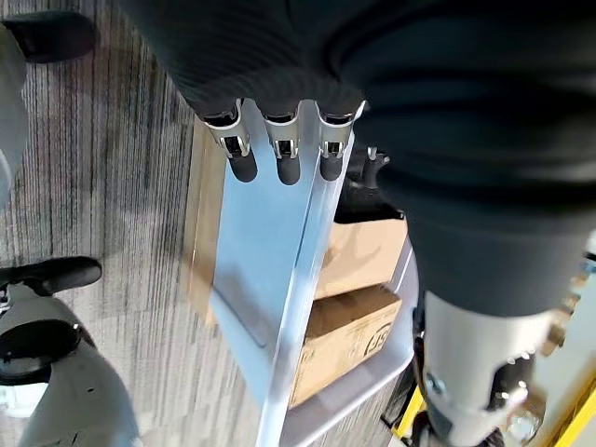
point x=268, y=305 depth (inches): 14.7
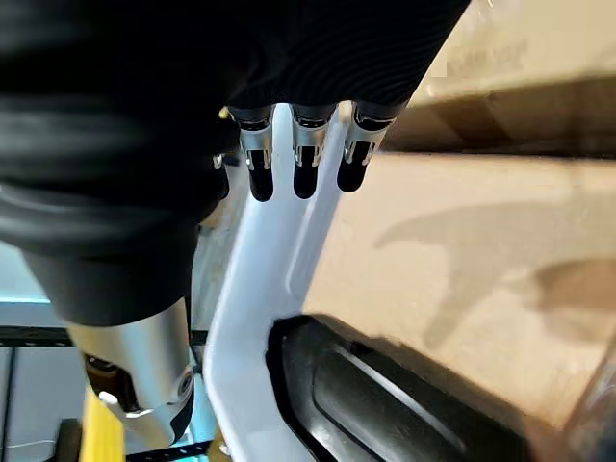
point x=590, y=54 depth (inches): 5.6
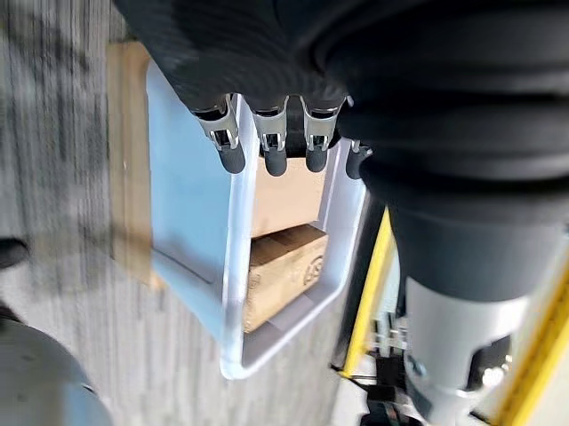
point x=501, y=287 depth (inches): 2.3
